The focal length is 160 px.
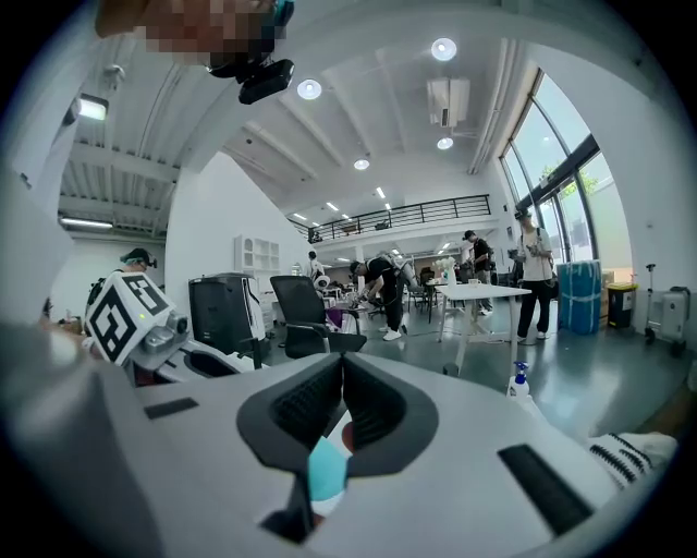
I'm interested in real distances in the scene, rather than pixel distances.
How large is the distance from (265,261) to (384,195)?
5829 millimetres

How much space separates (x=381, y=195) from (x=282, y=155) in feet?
14.497

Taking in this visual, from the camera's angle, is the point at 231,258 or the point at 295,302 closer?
the point at 295,302

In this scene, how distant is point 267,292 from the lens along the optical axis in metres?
3.060

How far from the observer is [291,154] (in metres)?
5.223

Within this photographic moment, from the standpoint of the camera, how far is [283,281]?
124.1 centimetres

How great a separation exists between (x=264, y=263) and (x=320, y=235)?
4835 millimetres

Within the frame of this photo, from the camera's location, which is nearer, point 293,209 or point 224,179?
point 224,179

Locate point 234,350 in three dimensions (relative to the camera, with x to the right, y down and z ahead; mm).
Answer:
(-1156, 781, 1410)

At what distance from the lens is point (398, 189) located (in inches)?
235.14

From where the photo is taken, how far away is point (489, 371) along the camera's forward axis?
108.4cm

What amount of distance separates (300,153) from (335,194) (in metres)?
2.267

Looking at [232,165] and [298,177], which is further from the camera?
[298,177]

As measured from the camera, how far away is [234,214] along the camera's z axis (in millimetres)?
2733

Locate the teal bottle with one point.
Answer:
(328, 472)

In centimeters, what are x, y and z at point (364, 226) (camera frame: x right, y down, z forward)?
(72.3, -206.5, 685.8)

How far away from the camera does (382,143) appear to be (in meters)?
5.068

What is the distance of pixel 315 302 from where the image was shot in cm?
144.3
